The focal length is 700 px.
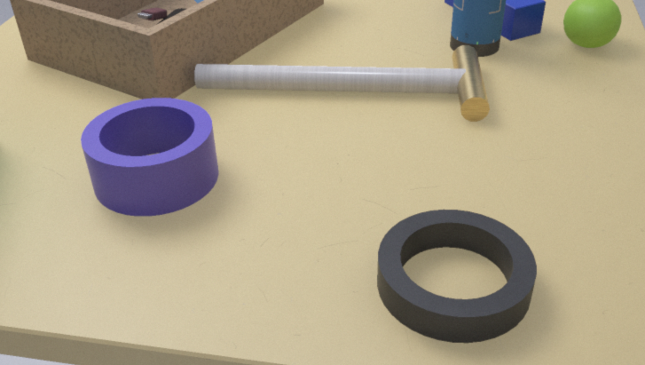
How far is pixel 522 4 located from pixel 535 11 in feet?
0.066

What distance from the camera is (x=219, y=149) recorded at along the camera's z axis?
0.629m

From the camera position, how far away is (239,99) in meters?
0.702

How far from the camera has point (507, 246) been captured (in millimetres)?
481

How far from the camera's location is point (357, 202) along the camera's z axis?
1.845 ft

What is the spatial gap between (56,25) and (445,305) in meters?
0.508

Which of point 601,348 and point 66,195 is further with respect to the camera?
point 66,195

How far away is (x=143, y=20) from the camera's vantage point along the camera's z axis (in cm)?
85.5

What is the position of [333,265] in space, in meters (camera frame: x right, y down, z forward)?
(0.008, 0.060, 0.505)

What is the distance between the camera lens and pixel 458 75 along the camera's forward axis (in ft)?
2.244

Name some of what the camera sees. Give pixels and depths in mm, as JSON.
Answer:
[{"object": "hammer", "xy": [359, 80], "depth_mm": 690}, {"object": "plug", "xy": [153, 14], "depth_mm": 814}]

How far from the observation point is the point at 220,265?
1.663ft

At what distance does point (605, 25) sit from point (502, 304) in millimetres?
434

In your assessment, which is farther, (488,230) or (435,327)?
(488,230)

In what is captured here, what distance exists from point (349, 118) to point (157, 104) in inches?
7.08

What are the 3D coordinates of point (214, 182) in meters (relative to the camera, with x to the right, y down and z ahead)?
(-0.090, 0.000, 0.584)

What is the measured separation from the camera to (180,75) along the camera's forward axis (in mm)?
703
